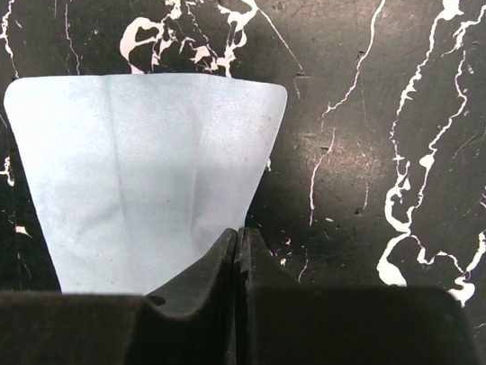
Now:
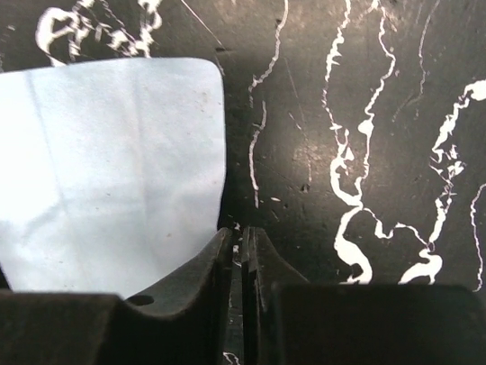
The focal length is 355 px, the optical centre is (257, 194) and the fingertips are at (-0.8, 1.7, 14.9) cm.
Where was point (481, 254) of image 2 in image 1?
out of view
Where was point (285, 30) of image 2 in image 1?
[366, 61]
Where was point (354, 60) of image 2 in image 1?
[427, 97]
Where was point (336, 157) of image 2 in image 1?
[393, 186]
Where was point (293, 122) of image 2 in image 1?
[359, 149]
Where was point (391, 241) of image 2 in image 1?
[431, 267]
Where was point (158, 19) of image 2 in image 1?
[244, 38]
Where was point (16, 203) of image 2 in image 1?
[75, 201]
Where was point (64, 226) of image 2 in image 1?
[119, 227]
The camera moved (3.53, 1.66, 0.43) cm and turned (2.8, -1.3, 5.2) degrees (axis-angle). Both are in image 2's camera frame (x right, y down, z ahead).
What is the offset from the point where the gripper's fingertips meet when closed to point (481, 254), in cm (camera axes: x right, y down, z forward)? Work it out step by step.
In image 1: out of view, so can't triangulate
Estimated depth ≈ 20.0 cm
Right of the camera ≈ 12.8 cm
Down from the camera ≈ 3.4 cm
From the fingertips = (right, down, depth) - fingertips = (12.8, 3.4, 20.0) - (-0.8, 1.7, 14.9) = (13.6, 1.7, 5.1) cm
Would the fingertips close on that exact spot? no
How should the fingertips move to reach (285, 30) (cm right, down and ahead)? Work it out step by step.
In image 1: (366, 61)
Lens distortion: small
Corrected for the turn = (366, 61) rotated by (-2.8, 1.3, -5.2) degrees = (361, 70)
Shift in x = 361 - 285 = 76 px
Pixels from centre = 361 - 257 = 104 px
Depth = (focal length * move right - pixels from centre * move ahead) / shift = (355 * 3.53 - 104 * 0.43) / 76 = (1253.15 - 44.72) / 76 = 1208.43 / 76 = 15.9 cm
Right of the camera = (x - centre x) * depth / focal length = (285 - 257) * 15.9 / 355 = 1.3 cm
Down from the camera = (y - centre y) * depth / focal length = (30 - 194) * 15.9 / 355 = -7.3 cm
From the fingertips = (right, down, depth) - fingertips = (1.3, -7.3, 15.9) - (-0.8, 1.7, 14.9) = (2.1, -9.0, 1.0) cm
Would the fingertips close on that exact spot? no
